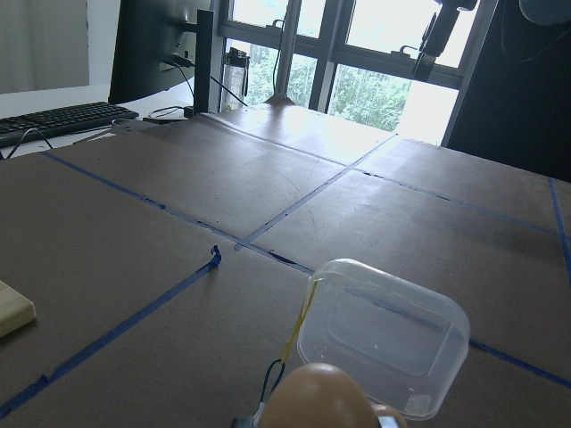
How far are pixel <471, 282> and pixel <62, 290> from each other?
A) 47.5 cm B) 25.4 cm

A) 47.5 cm

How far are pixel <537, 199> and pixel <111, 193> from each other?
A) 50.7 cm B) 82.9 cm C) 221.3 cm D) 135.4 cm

B) 82.9 cm

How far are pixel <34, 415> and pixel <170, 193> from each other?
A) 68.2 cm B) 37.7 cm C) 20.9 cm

B) 37.7 cm

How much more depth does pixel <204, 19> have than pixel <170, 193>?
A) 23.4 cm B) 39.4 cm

B) 39.4 cm

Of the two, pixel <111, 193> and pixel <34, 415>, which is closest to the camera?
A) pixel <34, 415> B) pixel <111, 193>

A) pixel <34, 415>

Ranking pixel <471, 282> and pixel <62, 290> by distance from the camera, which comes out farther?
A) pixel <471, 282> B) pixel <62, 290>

A) pixel <471, 282>

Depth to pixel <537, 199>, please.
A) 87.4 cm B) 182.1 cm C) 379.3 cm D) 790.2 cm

A) 87.4 cm

